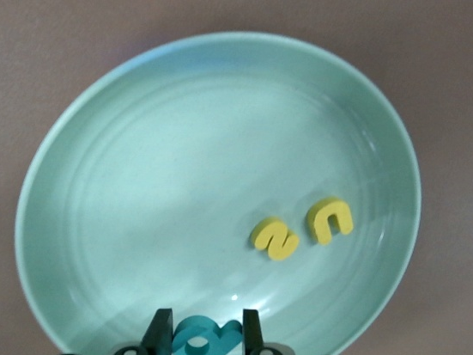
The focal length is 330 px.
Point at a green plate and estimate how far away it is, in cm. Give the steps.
Location: (125, 171)
Opposite edges: (20, 198), (421, 198)
Size in the image = 421 - 20 = 401 px
True size ≈ 18.7 cm
Distance = focal length * true size / size in the image = 330 * 18.7 / 401 = 15.4 cm
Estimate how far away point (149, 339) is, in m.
0.130
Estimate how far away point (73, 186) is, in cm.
15.1
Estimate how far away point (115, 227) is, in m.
0.167
